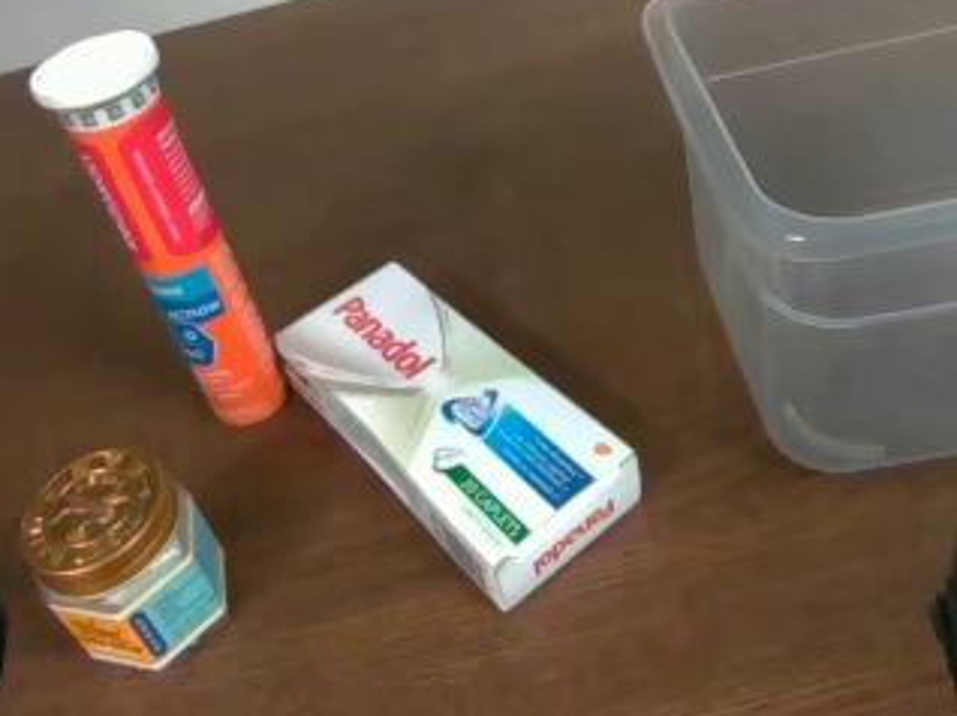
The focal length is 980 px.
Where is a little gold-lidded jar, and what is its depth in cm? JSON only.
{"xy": [121, 558], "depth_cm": 24.2}
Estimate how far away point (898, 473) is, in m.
0.27
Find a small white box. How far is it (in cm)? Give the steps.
Location: (455, 431)
Opposite edges: (388, 484), (520, 362)
Size in pixels = sqrt((520 - 388)^2 + (484 - 362)^2) = 180 px
True size ≈ 5.3 cm
Depth = focal length * true size / size in pixels = 980 * 5.3 / 180 = 28.9 cm
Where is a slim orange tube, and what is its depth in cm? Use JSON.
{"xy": [170, 257], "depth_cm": 28.8}
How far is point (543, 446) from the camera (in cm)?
27.2
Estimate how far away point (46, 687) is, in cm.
26.8
